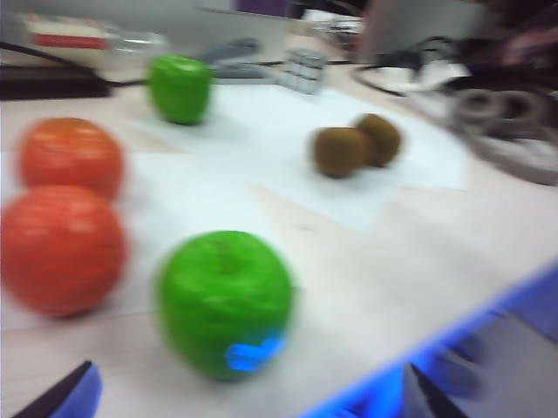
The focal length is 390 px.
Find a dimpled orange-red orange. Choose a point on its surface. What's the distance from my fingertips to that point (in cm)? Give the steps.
Where the fingertips would meet: pixel (247, 368), depth ≈ 9.5 cm
Dimpled orange-red orange: pixel (63, 237), depth ≈ 21.0 cm
Forward = object depth - fingertip depth = 21.0 - 9.5 = 11.5 cm
Right of the fingertips ≈ -10.9 cm
Down from the fingertips ≈ -2.3 cm
Straight-line distance = √(forward² + right² + down²) = √(11.5² + (-10.9)² + (-2.3)²) = 16.0 cm
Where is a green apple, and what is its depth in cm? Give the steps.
Pixel: (179, 80)
Edge pixels: (173, 121), (183, 56)
Size in pixels = √((183 - 173)² + (121 - 56)²) = 66 px
True size ≈ 7.5 cm
Depth = focal length · true size / size in pixels = 390 · 7.5 / 66 = 44.3 cm
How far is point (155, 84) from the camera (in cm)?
45.3
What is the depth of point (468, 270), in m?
0.363
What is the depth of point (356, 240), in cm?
36.6
